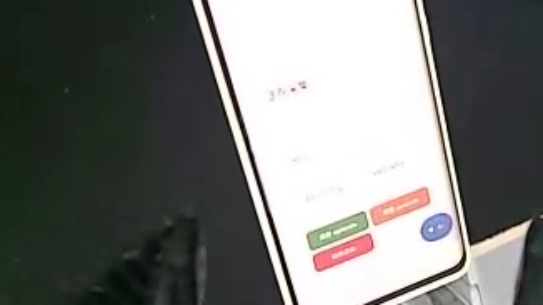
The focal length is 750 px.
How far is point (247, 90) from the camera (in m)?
0.258
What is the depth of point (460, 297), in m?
0.851
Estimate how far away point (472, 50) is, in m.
0.287
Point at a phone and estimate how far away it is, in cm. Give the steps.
Location: (320, 82)
Edges: (229, 124), (433, 64)
Apparent span = √((433 - 229)² + (124 - 64)²) = 213 px
Actual span ≈ 7.8 cm
Depth = focal length · actual span / apparent span = 750 · 7.8 / 213 = 27.5 cm
